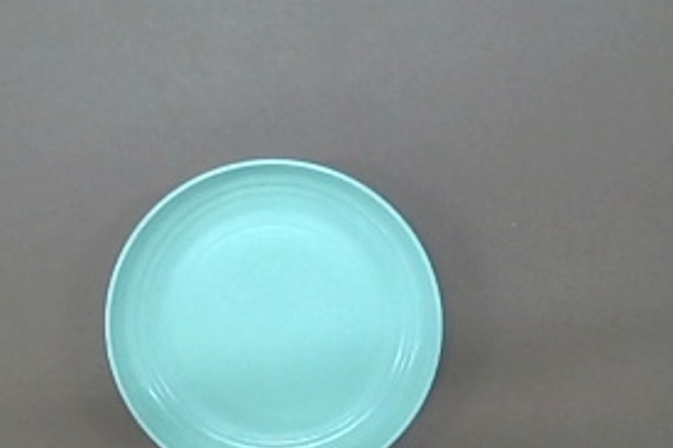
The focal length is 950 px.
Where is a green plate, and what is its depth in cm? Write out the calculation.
Pixel: (272, 299)
Edges: (106, 324), (441, 324)
Size in pixels = 441 - 106 = 335 px
Physical size ≈ 19.7 cm
Distance from the camera = focal length × physical size / size in pixels = 950 × 19.7 / 335 = 55.9 cm
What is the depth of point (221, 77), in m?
0.556
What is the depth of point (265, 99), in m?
0.557
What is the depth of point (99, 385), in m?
0.588
